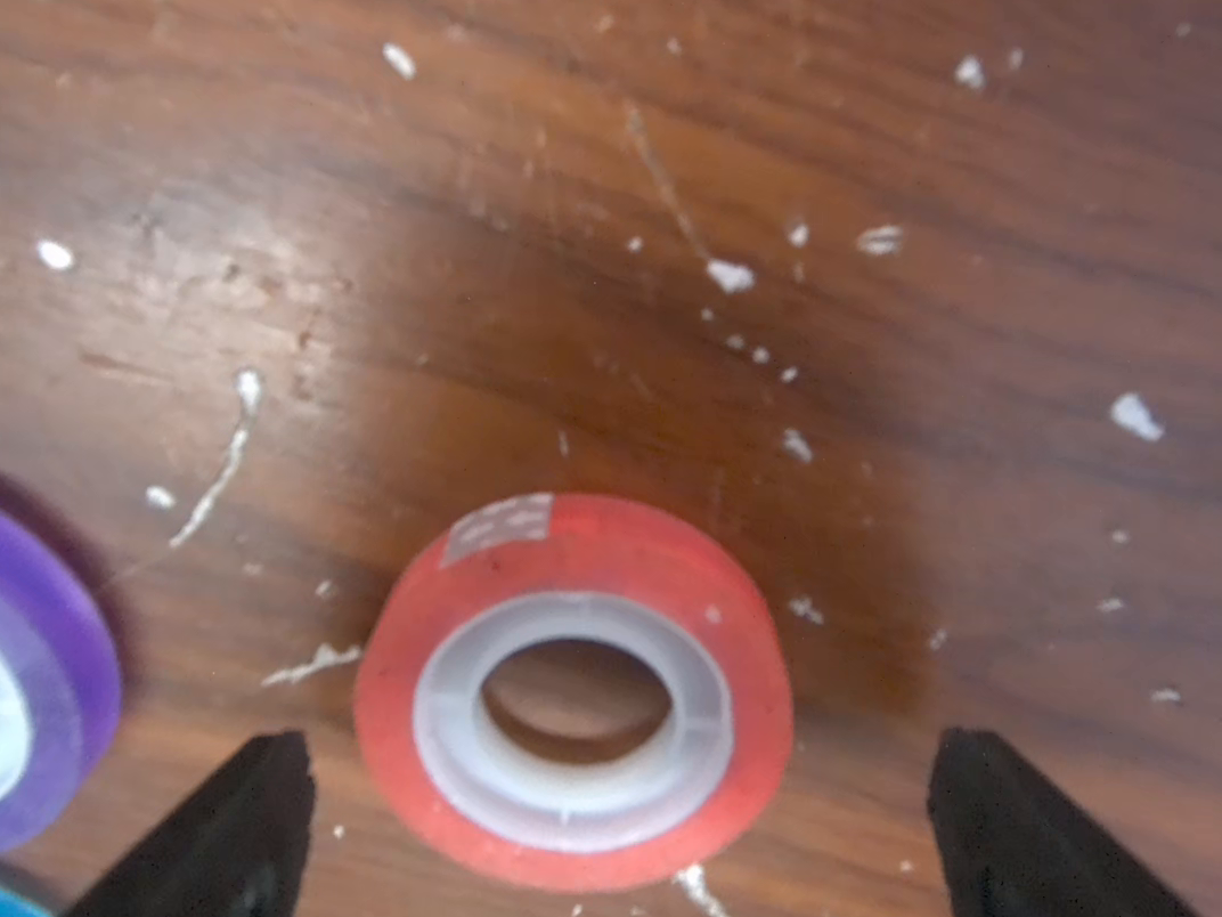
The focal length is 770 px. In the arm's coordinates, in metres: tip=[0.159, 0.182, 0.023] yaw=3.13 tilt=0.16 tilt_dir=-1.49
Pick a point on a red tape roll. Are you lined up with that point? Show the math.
Red tape roll: pixel (575, 566)
Going straight down, the gripper lands at: (589, 708)
Error right in the picture ~ -0.001 m
Error up in the picture ~ 0.027 m
Picture right, in the arm's axes = (cos(yaw), sin(yaw)) = (cos(3.13), sin(3.13)) = (-1.000, 0.012)
Picture up, in the arm's axes = (-sin(yaw), cos(yaw)) = (-0.012, -1.000)
Move = error right * picture right + error up * picture up = -0.001 * (-1.000, 0.012) + 0.027 * (-0.012, -1.000) = (0.001, -0.027) m
Goal = tip + move = (0.159, 0.182) + (0.001, -0.027) = (0.160, 0.155) m
Length of the move = sqrt(0.001**2 + (-0.027)**2) = 0.027 m
Lined up (within 0.02 m)? 0.027 >= 0.02, so no
